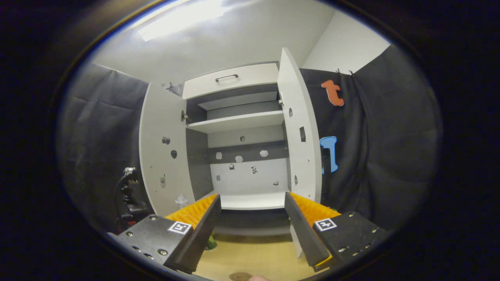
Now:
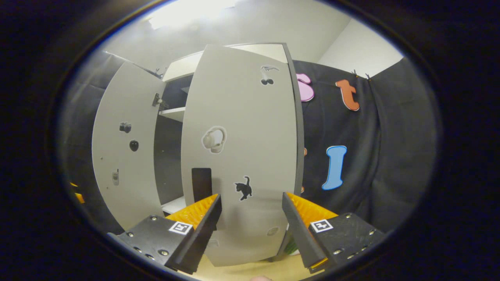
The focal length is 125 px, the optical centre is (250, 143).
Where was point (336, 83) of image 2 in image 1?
[321, 85]
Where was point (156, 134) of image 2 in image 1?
[187, 143]
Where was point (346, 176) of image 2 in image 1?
[340, 161]
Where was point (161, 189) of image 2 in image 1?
[194, 187]
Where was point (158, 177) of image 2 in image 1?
[191, 178]
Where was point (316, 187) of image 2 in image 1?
hidden
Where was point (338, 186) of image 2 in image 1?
[335, 170]
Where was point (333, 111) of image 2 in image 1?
[321, 109]
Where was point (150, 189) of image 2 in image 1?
[187, 188]
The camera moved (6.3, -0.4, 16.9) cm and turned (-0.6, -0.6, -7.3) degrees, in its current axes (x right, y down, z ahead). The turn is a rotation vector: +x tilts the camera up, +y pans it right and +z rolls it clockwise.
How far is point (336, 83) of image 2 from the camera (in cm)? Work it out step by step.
Same point in image 1: (321, 85)
Lens distortion: too large to triangulate
Estimated depth ≈ 63.1 cm
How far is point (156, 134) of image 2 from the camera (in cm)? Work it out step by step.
Same point in image 1: (187, 143)
Lens distortion: too large to triangulate
Estimated depth ≈ 38.3 cm
